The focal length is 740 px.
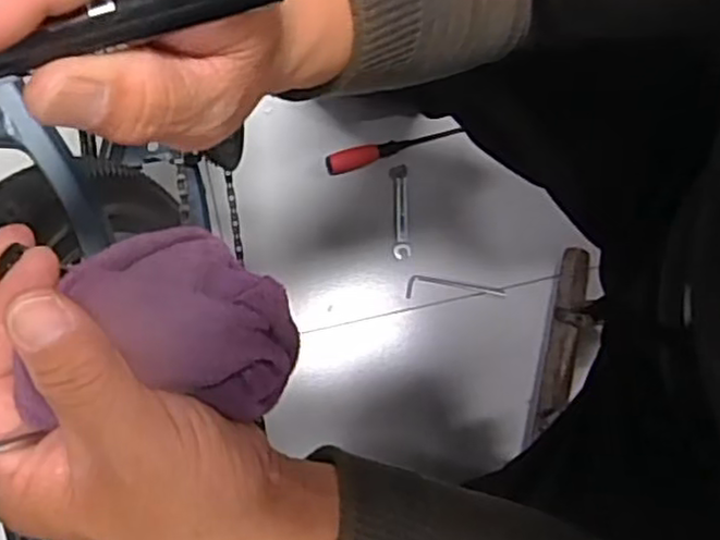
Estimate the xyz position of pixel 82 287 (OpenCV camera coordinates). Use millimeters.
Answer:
(-93, 6, 243)

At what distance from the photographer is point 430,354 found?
2.977 feet

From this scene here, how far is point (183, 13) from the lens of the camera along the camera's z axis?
0.189 meters

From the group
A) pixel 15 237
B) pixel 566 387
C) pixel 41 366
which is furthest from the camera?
pixel 566 387

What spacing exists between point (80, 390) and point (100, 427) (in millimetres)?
13

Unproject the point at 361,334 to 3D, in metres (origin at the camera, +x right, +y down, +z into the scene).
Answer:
(0.001, 0.079, 0.904)

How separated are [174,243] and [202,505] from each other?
9.9cm

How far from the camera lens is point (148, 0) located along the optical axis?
183 mm

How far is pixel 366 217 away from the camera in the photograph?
0.936 metres

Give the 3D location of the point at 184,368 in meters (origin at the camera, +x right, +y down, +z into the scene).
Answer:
(-0.059, 0.033, 0.249)

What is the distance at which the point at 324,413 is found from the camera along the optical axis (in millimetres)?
879

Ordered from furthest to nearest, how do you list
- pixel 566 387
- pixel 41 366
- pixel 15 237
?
1. pixel 566 387
2. pixel 15 237
3. pixel 41 366

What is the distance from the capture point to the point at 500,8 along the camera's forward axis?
37.0cm

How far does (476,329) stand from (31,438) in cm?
72.1

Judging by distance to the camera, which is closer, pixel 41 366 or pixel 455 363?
pixel 41 366

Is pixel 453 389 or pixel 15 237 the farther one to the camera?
pixel 453 389

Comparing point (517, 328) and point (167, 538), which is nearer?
point (167, 538)

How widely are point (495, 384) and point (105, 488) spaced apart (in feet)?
2.351

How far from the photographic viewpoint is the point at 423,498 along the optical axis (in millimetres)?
333

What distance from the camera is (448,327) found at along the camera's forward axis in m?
0.917

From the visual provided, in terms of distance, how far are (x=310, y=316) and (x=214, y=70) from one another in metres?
0.699

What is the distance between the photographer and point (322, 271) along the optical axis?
0.918 m

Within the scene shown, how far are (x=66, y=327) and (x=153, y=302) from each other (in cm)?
3.0
